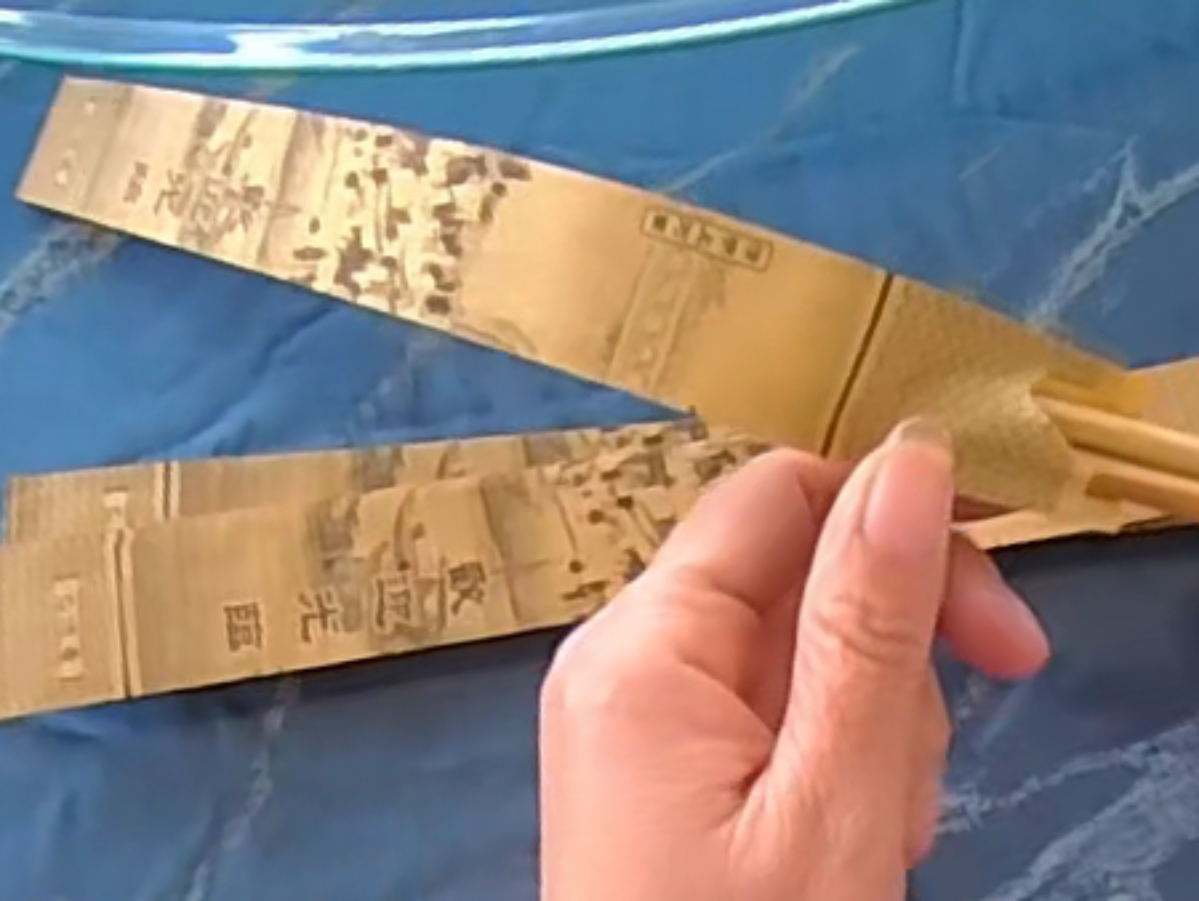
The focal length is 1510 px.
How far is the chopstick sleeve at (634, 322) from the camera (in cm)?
26.5
